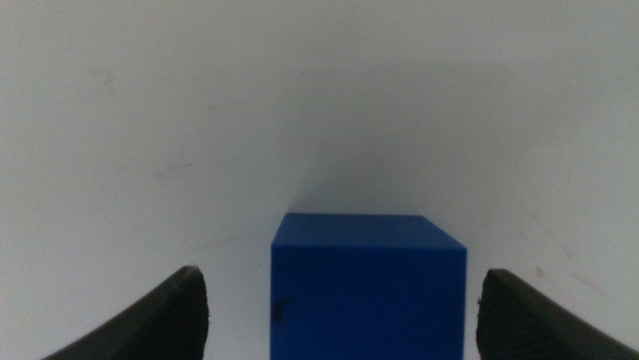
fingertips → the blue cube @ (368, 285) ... 0.9 cm.
